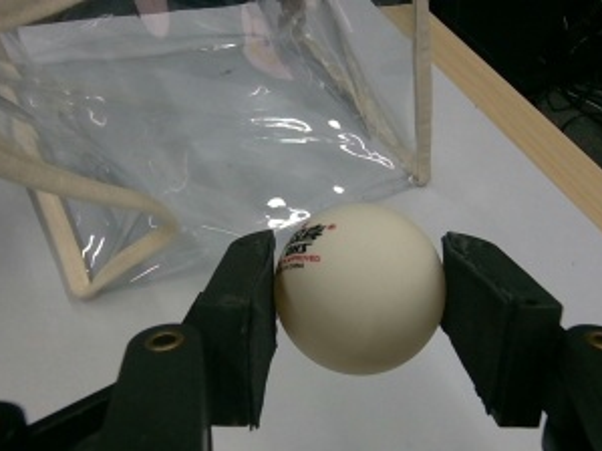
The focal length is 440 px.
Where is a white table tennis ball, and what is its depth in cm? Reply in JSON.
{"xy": [361, 282], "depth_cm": 8.3}
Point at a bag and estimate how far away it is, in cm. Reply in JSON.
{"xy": [186, 125], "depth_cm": 32.5}
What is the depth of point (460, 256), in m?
0.087
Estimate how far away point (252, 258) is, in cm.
8.9
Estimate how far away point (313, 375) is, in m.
0.237
